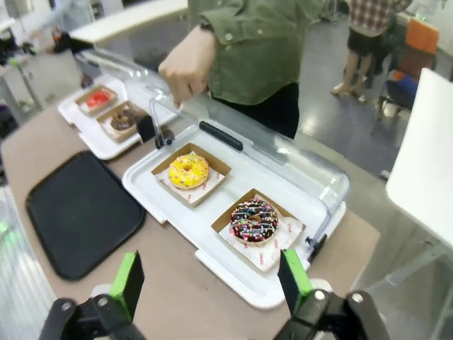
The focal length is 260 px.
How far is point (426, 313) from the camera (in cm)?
95.8
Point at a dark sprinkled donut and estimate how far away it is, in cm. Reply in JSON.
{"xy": [253, 217], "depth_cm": 51.2}
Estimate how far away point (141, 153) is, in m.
0.669
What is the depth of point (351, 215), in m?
0.531
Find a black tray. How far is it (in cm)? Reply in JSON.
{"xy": [82, 212], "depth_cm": 55.0}
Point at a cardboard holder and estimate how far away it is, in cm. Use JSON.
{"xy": [217, 166], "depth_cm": 59.7}
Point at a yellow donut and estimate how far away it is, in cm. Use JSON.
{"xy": [189, 171], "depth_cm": 56.9}
